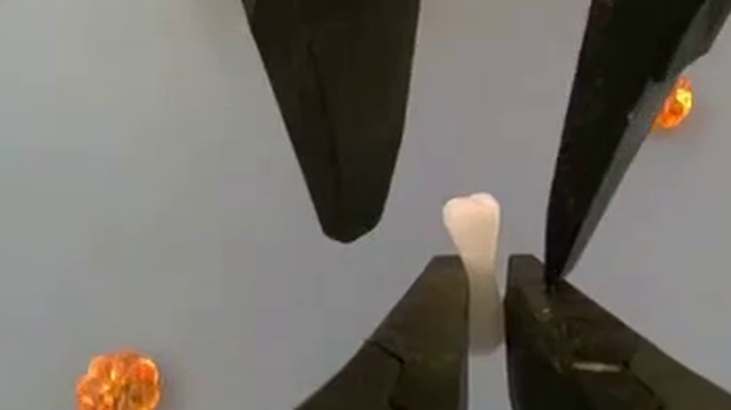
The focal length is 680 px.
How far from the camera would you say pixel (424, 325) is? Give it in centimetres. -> ~7.9 centimeters
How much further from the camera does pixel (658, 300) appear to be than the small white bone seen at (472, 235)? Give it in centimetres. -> ~9.7 centimeters
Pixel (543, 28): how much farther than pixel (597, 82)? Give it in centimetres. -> ~18.6 centimeters
